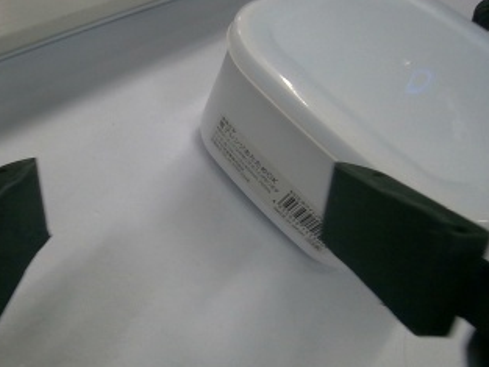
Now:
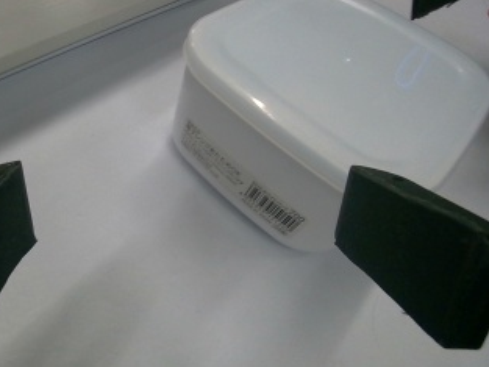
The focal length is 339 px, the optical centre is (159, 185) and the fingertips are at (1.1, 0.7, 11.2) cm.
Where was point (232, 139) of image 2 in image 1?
[271, 142]
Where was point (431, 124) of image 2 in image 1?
out of view
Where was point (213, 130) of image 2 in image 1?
[250, 128]
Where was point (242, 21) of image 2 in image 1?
[292, 9]
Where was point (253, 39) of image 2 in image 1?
[303, 30]
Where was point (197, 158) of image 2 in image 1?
[228, 159]
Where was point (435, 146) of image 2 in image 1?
out of view
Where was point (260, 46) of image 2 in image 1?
[309, 37]
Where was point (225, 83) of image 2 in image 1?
[273, 78]
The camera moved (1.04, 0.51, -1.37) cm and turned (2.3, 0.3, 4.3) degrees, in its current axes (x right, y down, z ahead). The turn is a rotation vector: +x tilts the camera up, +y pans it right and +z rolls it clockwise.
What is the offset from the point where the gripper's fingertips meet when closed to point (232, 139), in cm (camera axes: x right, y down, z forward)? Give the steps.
Same point in image 1: (271, 142)
Lens distortion: small
Without the rotation = (271, 142) rotated by (-2.3, -0.3, -4.3) degrees = (266, 148)
Disparity in x = 266 - 232 = 34 px
Pixels from centre = 266 - 159 = 107 px
Depth = (focal length * move right - pixels from centre * move ahead) / disparity = (339 * 1.04 - 107 * (-1.37)) / 34 = (352.56 - (-146.59)) / 34 = 499.15 / 34 = 14.7 cm
Right of the camera = (x - centre x) * depth / focal length = (232 - 159) * 14.7 / 339 = 3.2 cm
Down from the camera = (y - centre y) * depth / focal length = (139 - 185) * 14.7 / 339 = -2.0 cm
From the fingertips = (right, down, depth) - fingertips = (3.2, -2.0, 14.7) - (1.1, 0.7, 11.2) = (2.1, -2.7, 3.5) cm
If I closed now, would that point be between the fingertips? no
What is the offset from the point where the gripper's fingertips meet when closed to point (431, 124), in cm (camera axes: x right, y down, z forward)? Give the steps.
Same point in image 1: out of view, so can't triangulate
Depth: about 13.3 cm
Right of the camera = (x - centre x) * depth / focal length = (431 - 159) * 13.3 / 339 = 10.7 cm
Down from the camera = (y - centre y) * depth / focal length = (124 - 185) * 13.3 / 339 = -2.4 cm
From the fingertips = (right, down, depth) - fingertips = (10.7, -2.4, 13.3) - (1.1, 0.7, 11.2) = (9.6, -3.1, 2.1) cm
If I closed now, would that point be between the fingertips? no
